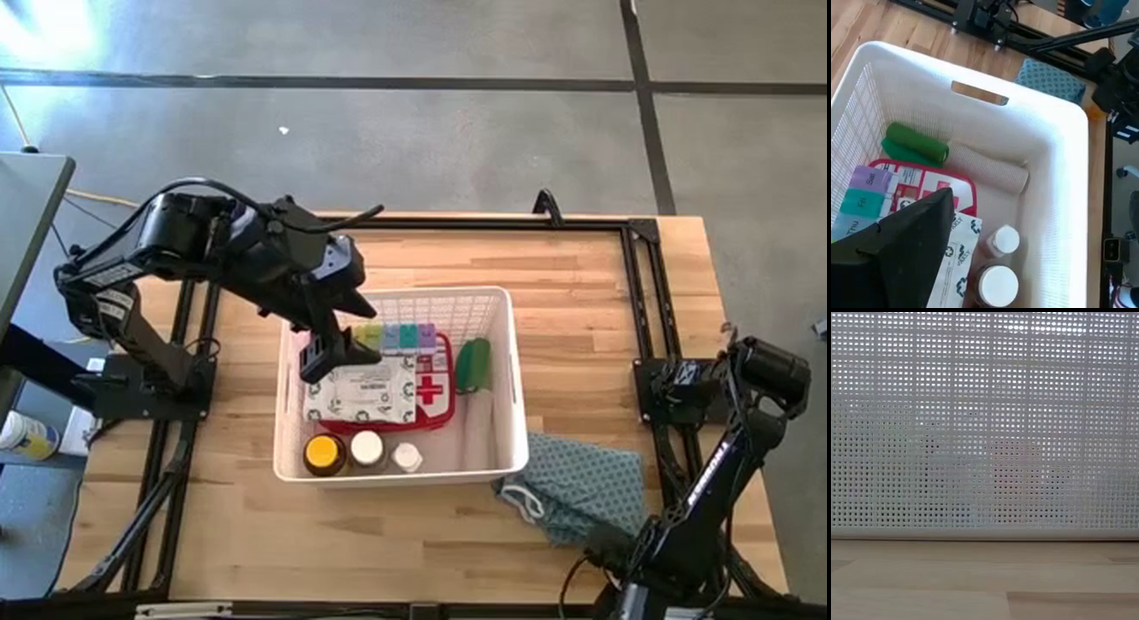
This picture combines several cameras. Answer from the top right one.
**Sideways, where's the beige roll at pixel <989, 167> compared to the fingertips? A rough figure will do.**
left: 7 centimeters

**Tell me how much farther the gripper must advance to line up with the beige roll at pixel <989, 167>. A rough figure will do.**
around 36 centimeters

